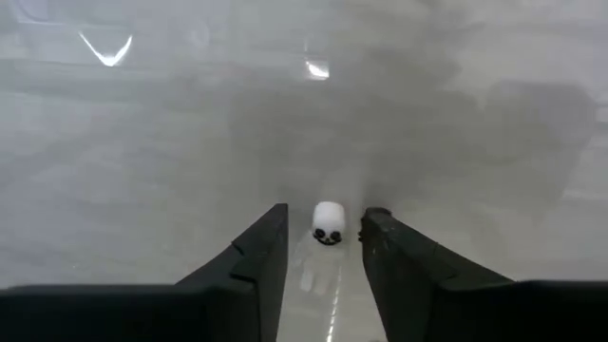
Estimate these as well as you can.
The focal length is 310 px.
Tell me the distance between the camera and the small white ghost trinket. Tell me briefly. That's 10.3cm.
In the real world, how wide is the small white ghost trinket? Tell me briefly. Around 1.1cm across.
